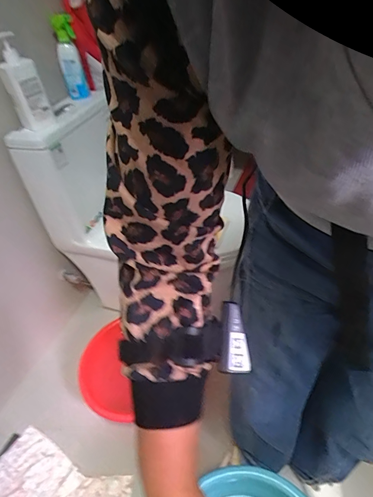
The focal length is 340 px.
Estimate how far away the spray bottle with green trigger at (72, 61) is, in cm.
92.1
